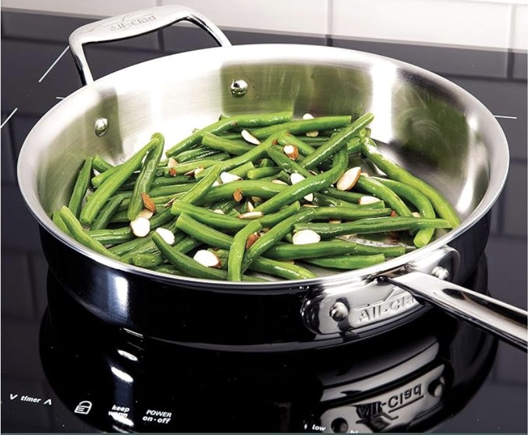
<question>Measure longest side of the pile of green beans. Answer in cm. No need to be exact. Answer in a sentence.</question>
<answer>The longest measurement of the pile of green beans is around 23 centimeters.</answer>
<question>Please compute the straight-line distance between the pile of green beans at 255,200 and the pan's helper handle at 136,29. Answer in cm. No need to be exact. Answer in a sentence.</question>
<answer>The distance of the pile of green beans at 255,200 from the pan's helper handle at 136,29 is about 14 centimeters.</answer>
<question>The pile of green beans — depth (cm)? No need to be exact. Answer in a sentence.</question>
<answer>The camera is separated from the pile of green beans by 82 centimeters.</answer>
